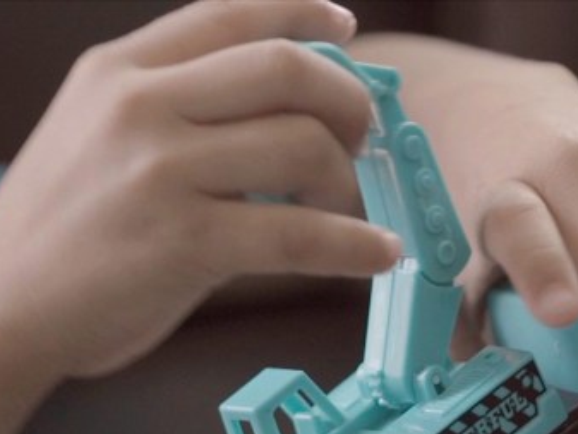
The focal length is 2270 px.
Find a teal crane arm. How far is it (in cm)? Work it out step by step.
Location: (422, 256)
Edge pixels: (388, 67), (422, 400)
Apparent size = √((422 - 388)² + (400 - 67)²) = 335 px
Actual size ≈ 6.2 cm
Depth = focal length · actual size / apparent size = 2270 · 6.2 / 335 = 42.0 cm
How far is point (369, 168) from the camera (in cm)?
41.9
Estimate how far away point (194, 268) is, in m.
0.407
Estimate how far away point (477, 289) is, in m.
0.472
